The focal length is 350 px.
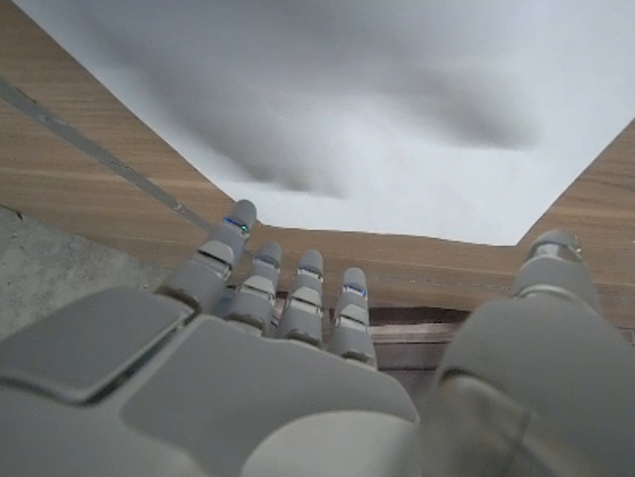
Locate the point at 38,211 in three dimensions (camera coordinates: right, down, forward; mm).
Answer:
(-290, -25, 404)

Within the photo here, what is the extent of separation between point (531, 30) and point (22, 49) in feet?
0.618

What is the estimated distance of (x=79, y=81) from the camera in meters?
0.170

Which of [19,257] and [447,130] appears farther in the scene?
[19,257]

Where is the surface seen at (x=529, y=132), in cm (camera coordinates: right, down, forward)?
(9.1, -4.2, 14.3)

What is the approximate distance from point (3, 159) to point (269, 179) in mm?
195

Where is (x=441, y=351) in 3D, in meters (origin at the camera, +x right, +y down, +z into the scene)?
(0.246, 0.206, 0.663)

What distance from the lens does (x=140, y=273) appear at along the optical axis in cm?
60.6

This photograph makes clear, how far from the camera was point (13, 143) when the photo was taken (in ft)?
0.807

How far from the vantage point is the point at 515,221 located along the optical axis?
0.750 feet

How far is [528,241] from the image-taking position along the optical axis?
0.863 ft

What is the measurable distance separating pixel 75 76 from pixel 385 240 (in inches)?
9.10

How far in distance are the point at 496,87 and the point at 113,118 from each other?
7.17 inches

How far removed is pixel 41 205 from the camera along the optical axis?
0.378 metres

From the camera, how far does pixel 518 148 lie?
0.508 ft

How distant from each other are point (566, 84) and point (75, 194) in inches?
14.21

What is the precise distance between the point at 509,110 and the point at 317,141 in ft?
0.289

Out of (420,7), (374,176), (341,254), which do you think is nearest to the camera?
(420,7)

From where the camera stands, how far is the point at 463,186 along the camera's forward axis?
0.195 m

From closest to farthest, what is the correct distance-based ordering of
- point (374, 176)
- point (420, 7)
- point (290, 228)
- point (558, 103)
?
point (420, 7)
point (558, 103)
point (374, 176)
point (290, 228)

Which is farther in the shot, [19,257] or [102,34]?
[19,257]

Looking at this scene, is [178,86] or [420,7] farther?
[178,86]

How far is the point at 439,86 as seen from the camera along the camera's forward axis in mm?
130
